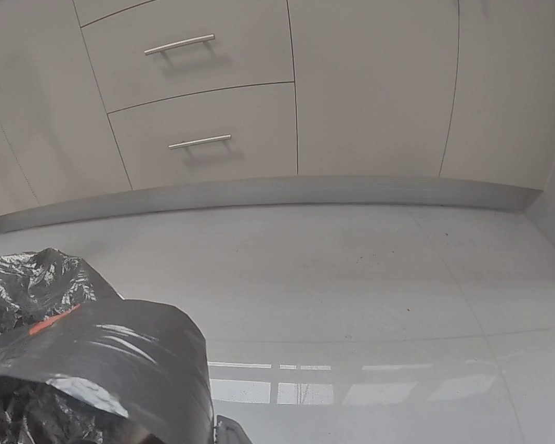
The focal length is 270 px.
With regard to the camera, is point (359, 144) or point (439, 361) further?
point (359, 144)

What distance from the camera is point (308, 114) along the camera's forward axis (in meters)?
0.618

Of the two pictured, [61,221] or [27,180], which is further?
[61,221]

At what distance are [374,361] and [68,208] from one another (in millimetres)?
999

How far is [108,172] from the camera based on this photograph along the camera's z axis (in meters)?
0.657

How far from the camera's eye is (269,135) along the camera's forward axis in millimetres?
642

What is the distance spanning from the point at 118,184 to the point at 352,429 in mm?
778

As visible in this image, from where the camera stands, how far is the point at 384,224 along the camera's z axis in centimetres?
71.8

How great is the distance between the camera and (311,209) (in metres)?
0.778

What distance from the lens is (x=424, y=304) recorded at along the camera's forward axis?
491 millimetres

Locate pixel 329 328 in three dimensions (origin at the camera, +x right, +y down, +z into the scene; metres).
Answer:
(0.094, 0.177, 0.444)

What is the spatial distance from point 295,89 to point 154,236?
1.670ft

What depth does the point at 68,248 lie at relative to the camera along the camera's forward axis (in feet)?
2.221

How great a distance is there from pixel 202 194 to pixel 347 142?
0.415 metres

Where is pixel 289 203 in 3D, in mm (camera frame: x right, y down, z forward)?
(34, -55, 802)

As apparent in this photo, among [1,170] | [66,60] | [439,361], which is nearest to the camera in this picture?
[439,361]

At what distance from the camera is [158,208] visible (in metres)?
0.793

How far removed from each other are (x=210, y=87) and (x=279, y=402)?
0.623m

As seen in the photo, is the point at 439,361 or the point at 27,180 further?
the point at 27,180

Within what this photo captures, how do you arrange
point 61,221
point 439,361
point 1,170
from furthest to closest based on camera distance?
point 61,221 > point 1,170 > point 439,361

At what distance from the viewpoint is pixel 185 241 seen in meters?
0.665

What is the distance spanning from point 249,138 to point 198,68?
0.193 metres

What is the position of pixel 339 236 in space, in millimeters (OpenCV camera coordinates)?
(152, 32, 673)
